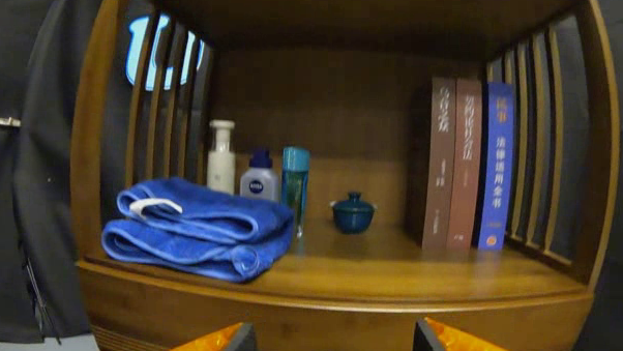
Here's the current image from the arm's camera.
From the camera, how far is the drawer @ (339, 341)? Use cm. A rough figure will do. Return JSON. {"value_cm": 25}
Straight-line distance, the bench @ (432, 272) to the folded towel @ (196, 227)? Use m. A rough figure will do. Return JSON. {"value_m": 0.25}
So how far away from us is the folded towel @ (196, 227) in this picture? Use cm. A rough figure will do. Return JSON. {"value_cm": 31}
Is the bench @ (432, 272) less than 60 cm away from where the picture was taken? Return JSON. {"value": true}
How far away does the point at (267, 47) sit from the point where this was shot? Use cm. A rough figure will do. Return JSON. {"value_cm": 59}
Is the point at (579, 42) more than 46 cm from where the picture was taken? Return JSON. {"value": true}
